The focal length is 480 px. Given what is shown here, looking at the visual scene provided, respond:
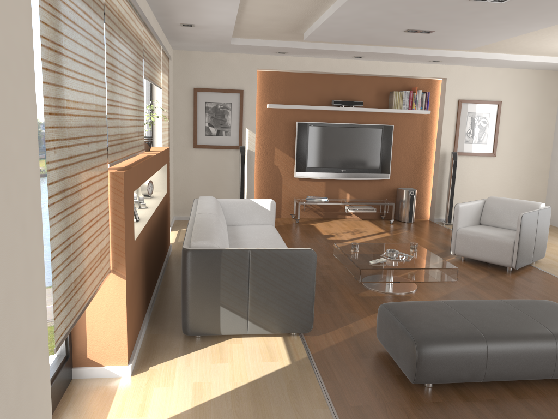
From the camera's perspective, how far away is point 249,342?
3343 mm

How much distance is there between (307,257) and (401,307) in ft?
2.30

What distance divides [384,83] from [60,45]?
6614 mm

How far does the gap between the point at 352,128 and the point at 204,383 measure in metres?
5.66

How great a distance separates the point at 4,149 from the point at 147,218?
245 cm

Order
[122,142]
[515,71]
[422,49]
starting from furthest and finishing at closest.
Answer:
[515,71], [422,49], [122,142]

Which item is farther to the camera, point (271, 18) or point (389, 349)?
point (271, 18)

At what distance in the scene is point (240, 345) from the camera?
3.30m

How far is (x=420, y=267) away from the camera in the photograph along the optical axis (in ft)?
14.0

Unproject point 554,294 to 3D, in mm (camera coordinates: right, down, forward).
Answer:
(2599, 805, 4559)

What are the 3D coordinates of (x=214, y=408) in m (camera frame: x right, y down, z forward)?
(-0.34, 1.05, 2.55)

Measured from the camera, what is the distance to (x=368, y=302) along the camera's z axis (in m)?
4.19

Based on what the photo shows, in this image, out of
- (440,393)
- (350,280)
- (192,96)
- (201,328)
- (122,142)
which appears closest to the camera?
(440,393)

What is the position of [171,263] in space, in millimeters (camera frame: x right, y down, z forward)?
(-1142, 572, 5153)

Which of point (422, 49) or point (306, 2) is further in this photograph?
point (422, 49)

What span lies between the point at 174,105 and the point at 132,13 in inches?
149

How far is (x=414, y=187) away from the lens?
26.7 ft

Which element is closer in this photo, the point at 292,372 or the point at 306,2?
the point at 292,372

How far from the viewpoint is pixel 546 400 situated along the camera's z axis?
2.74 metres

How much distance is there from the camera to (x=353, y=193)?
8.00 metres

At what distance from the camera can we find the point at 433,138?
8019 mm

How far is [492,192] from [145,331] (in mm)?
6565

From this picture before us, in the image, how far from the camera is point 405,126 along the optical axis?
7.92 m
